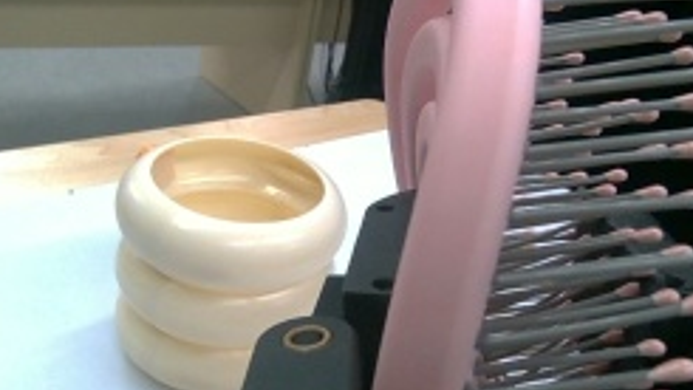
Does the gap between the lens and the surface at <74, 60> exceed 1 meter? Yes or no?
Yes
How far apart are the surface at <7, 38> and the surface at <414, 286> in real space, point to point (m)? Tell me briefly.
1.66 meters or so.
What's the distance to the surface at <414, 286> from the camera position (m)? Tell me briefly.
Estimated at 0.06 meters.
how far away is the surface at <275, 105> from the camera in this shot
In m, please. Tell me briefly.
2.10 meters.
I want to know how far the surface at <321, 337> is from the camera. In m, please. Tell me briefly.
I'd say 0.08 meters.
camera to the surface at <151, 80> distance pls
In m, please. Tell me briefly.
The camera is 2.31 meters from the surface at <151, 80>.
